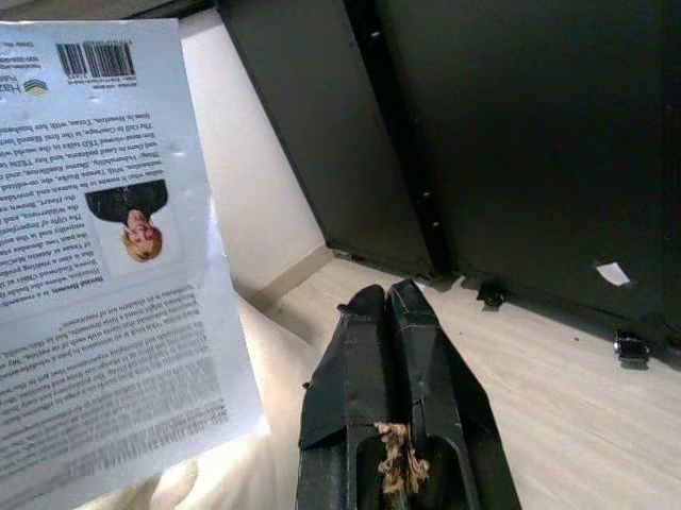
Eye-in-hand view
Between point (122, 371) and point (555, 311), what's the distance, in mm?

897 millimetres.

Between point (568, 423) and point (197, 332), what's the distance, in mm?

723 millimetres.

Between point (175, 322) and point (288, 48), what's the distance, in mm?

876 millimetres.

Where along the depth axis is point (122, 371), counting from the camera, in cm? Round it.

17 centimetres.

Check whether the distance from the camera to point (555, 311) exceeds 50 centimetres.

Yep.

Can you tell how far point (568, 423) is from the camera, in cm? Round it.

70 centimetres.

